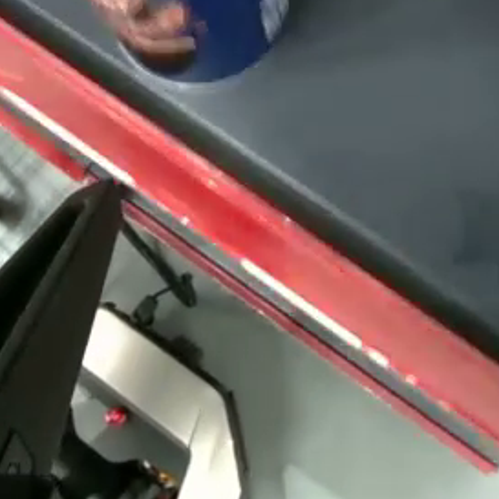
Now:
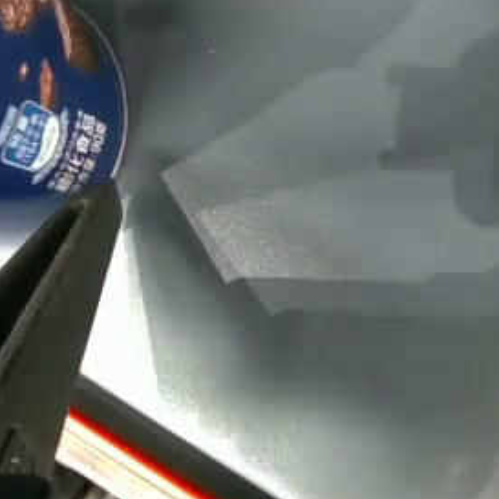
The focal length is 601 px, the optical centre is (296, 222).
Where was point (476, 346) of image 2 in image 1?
[485, 156]
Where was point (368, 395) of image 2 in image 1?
[413, 182]
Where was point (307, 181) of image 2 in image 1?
[378, 50]
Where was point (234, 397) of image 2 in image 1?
[325, 180]
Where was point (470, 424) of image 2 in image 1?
[480, 204]
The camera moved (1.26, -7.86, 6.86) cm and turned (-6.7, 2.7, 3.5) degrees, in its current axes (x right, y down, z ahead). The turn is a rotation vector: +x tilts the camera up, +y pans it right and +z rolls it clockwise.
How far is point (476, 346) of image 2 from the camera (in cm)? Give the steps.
Same point in image 1: (485, 156)
Lens distortion: small
With the camera's turn undone = (485, 156) rotated by (6.7, -2.7, -3.5) degrees = (451, 74)
Parallax in y = 74 - 346 = -272 px
Pixels from centre = 74 - 222 = -148 px
Depth = (focal length * move down - pixels from centre * move ahead) / parallax = (601 * (-7.86) - (-148) * 6.86) / (-272) = (-4723.86 - (-1015.28)) / (-272) = -3708.58 / (-272) = 13.6 cm
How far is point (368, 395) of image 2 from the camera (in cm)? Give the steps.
Same point in image 1: (413, 182)
Lens distortion: small
With the camera's turn undone = (413, 182) rotated by (6.7, -2.7, -3.5) degrees = (381, 105)
Parallax in y = 105 - 395 = -290 px
Pixels from centre = 105 - 222 = -117 px
Depth = (focal length * move down - pixels from centre * move ahead) / parallax = (601 * (-7.86) - (-117) * 6.86) / (-290) = (-4723.86 - (-802.62)) / (-290) = -3921.24 / (-290) = 13.5 cm
